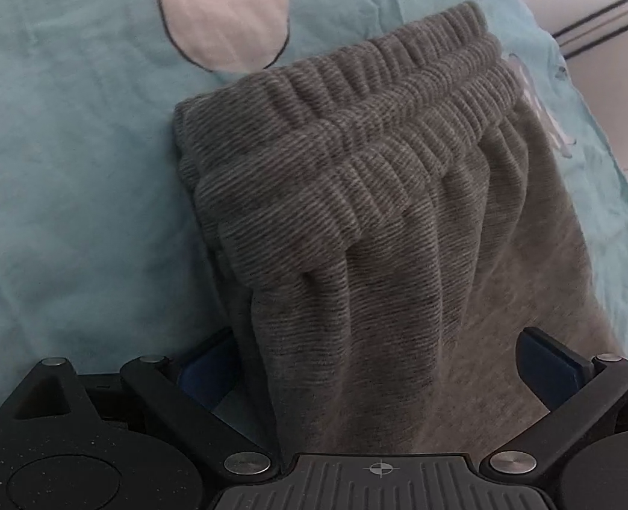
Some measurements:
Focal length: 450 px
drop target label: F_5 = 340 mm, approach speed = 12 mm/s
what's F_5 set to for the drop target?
340 mm
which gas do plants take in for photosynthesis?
Carbon dioxide
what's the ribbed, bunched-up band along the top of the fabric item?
It's a gathered elastic waistband.
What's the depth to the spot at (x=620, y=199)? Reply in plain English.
Somewhere near 40.3 centimetres.
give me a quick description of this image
A folded grey garment with a gathered elastic waistband lies on a light blue printed sheet, with a black gripper at the bottom edge.
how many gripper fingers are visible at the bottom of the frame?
There are two gripper fingers, one on each side.
